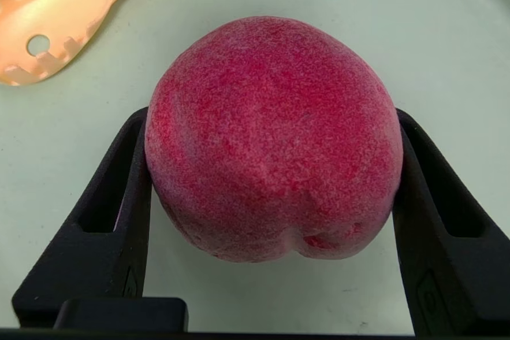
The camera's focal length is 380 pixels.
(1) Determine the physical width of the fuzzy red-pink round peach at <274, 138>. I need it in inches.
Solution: 2.4 in
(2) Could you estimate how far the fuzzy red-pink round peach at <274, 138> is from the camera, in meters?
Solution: 0.080 m
